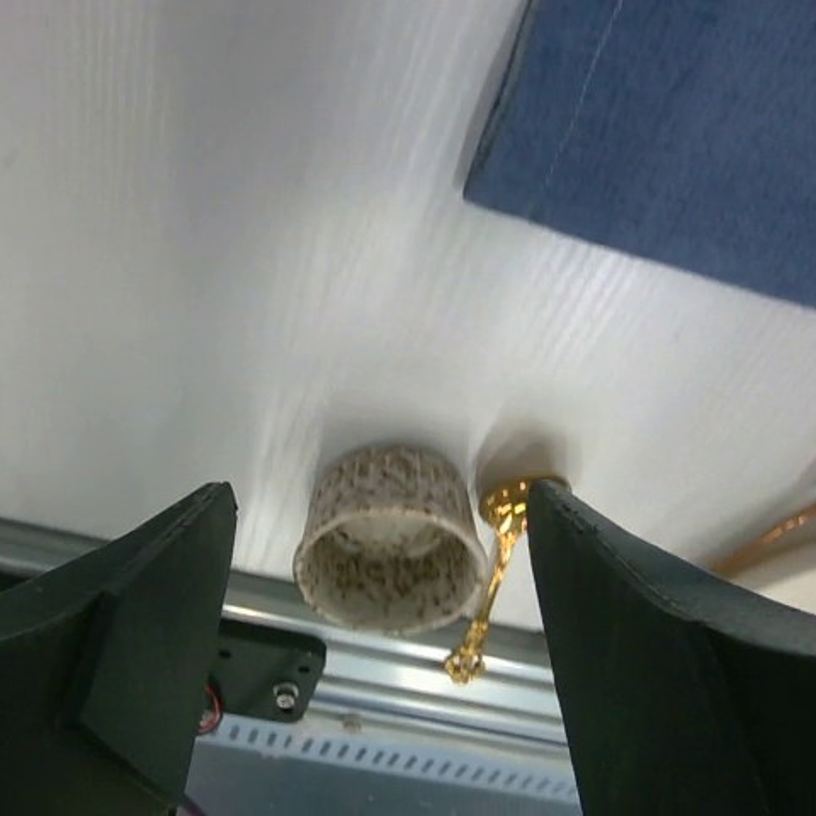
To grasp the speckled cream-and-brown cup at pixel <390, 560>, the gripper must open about 62 millimetres.
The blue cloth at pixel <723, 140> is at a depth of 187 millimetres.
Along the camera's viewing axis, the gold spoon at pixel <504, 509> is 268 millimetres out.
